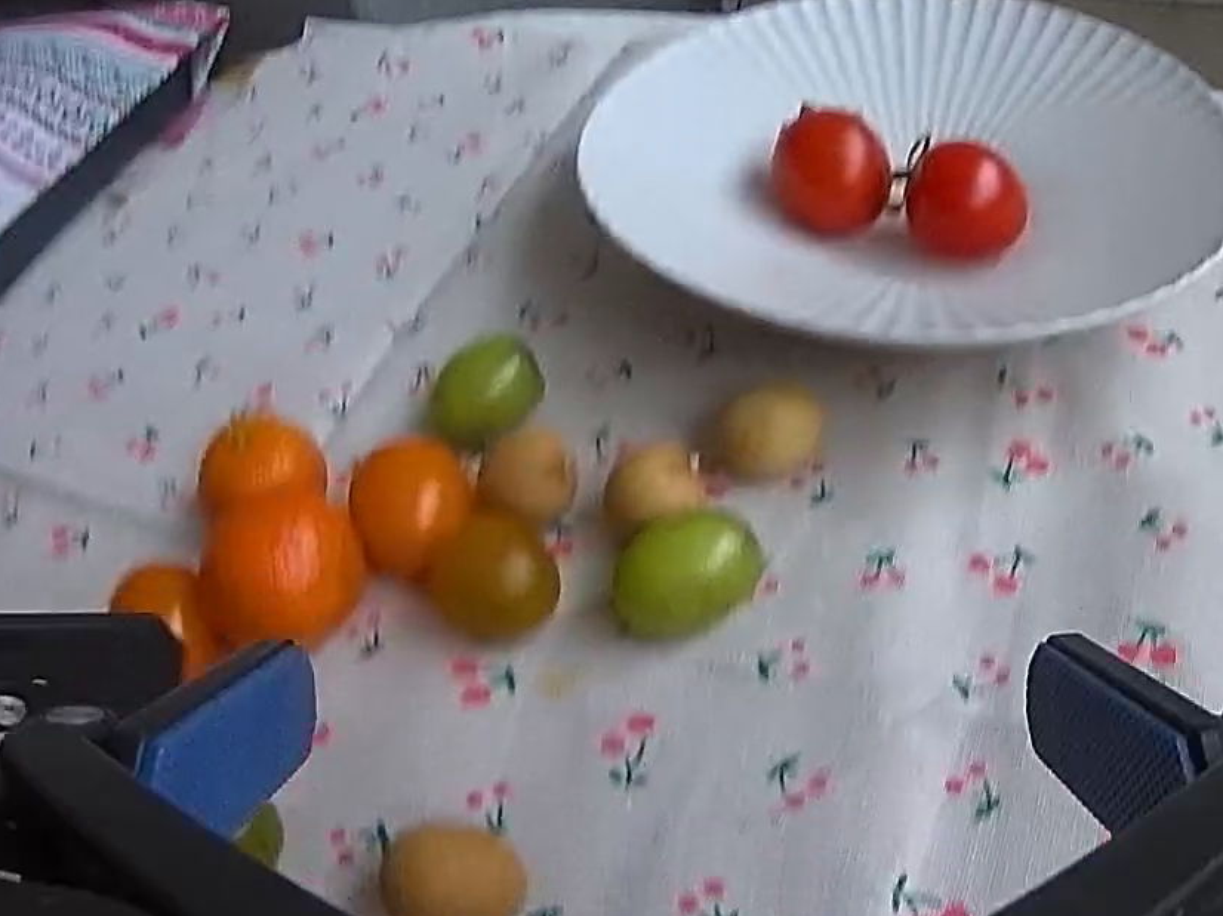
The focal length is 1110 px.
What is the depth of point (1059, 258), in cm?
31.5
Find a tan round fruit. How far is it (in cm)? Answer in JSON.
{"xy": [453, 884], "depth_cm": 19.3}
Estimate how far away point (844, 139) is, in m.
0.333
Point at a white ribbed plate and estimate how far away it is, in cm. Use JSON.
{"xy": [1127, 156], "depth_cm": 33.5}
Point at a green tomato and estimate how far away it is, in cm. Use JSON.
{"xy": [692, 570], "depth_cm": 24.4}
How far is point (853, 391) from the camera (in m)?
0.308
